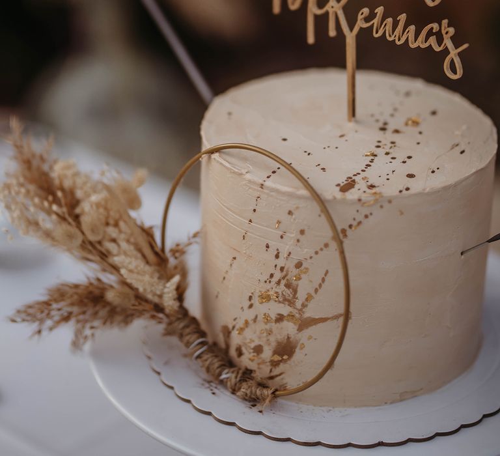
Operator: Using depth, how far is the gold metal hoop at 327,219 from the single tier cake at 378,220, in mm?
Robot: roughly 32 millimeters
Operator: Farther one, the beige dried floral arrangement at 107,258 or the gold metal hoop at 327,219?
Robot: the beige dried floral arrangement
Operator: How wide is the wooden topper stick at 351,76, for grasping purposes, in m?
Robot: roughly 0.005 meters
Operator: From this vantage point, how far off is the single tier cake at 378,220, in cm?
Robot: roughly 59.5 centimeters
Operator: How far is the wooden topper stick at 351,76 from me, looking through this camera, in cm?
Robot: roughly 66.9 centimeters
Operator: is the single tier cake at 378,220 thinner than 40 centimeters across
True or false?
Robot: true
